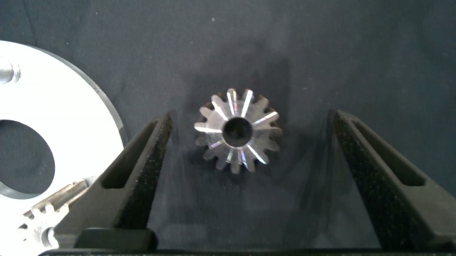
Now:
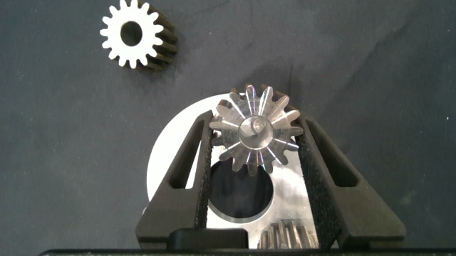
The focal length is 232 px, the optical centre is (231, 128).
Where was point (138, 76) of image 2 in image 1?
out of view
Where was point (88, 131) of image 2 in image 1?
out of view
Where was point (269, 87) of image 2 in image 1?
moved
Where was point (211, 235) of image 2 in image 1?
on the gripper
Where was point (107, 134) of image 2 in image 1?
out of view
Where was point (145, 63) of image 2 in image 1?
out of view
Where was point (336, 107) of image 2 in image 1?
[91, 36]
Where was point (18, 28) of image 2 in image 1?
out of view
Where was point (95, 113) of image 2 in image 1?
out of view
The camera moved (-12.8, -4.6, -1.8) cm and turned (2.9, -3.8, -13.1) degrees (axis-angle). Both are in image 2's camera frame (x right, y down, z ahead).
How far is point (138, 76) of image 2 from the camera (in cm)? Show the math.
Match in image 1: out of view, so can't triangulate
Depth by eye ~ 17.2 cm
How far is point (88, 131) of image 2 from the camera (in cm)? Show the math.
Match in image 1: out of view, so can't triangulate
Depth by eye ~ 18.4 cm
